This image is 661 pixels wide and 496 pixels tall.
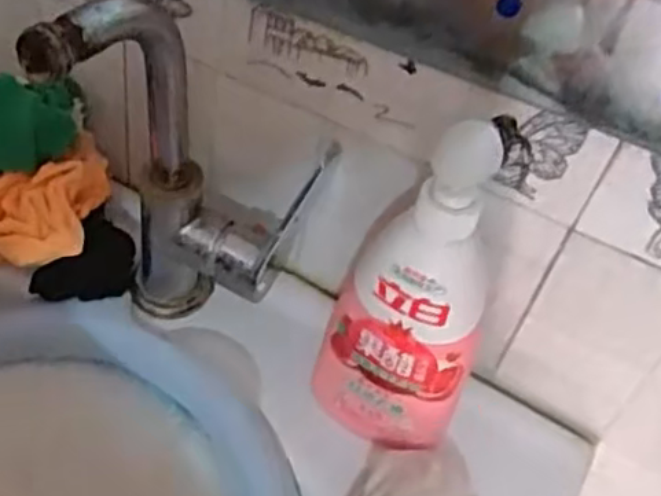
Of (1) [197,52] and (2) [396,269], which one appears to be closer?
(2) [396,269]

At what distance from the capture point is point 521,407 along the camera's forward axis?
57.2 cm

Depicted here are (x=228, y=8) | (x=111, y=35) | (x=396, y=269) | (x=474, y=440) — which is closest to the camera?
(x=111, y=35)

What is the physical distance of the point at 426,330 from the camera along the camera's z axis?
449 millimetres

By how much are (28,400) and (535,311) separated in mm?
323

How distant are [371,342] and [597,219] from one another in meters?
0.14

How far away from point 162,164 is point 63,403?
179 millimetres

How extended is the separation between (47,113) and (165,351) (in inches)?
6.85

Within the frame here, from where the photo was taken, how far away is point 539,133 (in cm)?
44.5

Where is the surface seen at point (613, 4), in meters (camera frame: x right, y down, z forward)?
(0.119, -0.104, 0.377)

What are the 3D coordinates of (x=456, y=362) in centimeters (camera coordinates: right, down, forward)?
(6.6, 6.0, 46.4)

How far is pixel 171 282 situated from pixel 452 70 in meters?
0.23

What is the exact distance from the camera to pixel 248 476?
1.726 ft

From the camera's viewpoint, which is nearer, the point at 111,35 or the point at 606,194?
the point at 111,35

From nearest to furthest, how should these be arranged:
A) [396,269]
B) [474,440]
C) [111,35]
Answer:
[111,35] < [396,269] < [474,440]

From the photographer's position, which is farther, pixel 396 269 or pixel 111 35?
pixel 396 269

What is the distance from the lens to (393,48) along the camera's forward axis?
450 mm

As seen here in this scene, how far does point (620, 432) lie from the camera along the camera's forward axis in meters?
0.56

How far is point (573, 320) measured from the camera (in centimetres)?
51.4

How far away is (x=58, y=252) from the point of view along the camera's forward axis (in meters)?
0.53

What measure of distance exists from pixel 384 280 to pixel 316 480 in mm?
152

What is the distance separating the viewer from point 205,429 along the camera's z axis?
54.0 cm

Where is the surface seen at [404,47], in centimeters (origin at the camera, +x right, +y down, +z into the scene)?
(3.8, -10.5, 44.7)
